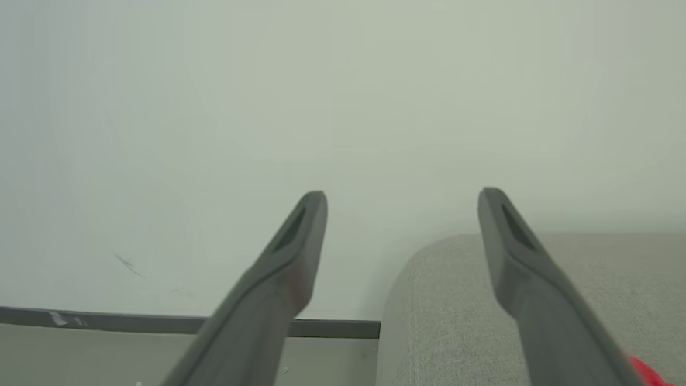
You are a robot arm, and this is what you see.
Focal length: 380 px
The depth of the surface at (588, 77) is 41 cm.
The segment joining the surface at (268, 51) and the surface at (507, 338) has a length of 40 cm.
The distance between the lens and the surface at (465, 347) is 30 cm.
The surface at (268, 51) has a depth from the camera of 46 cm.
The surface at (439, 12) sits 41 cm from the camera.
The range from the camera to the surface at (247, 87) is 49 cm.
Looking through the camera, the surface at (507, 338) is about 29 cm away.
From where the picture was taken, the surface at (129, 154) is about 57 cm away.
